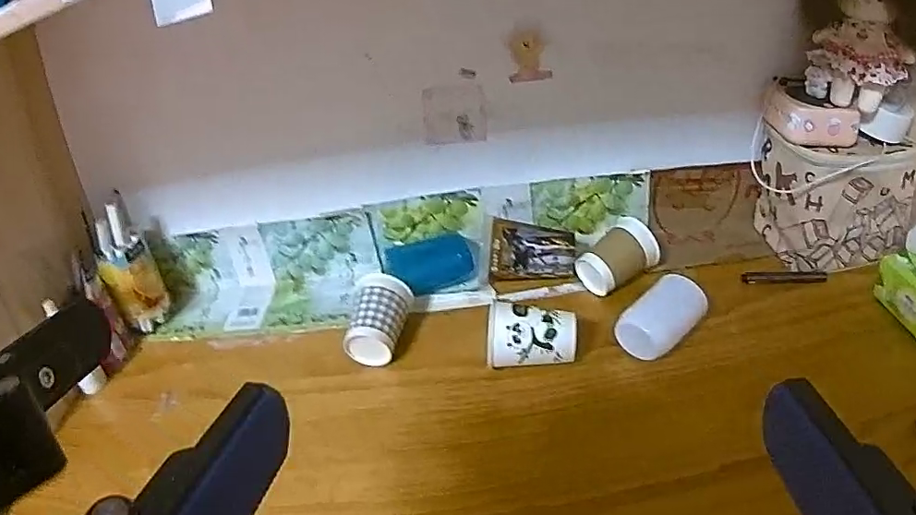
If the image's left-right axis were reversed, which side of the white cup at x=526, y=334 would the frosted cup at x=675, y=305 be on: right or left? left
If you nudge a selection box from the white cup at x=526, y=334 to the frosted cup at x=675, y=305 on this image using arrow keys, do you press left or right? right
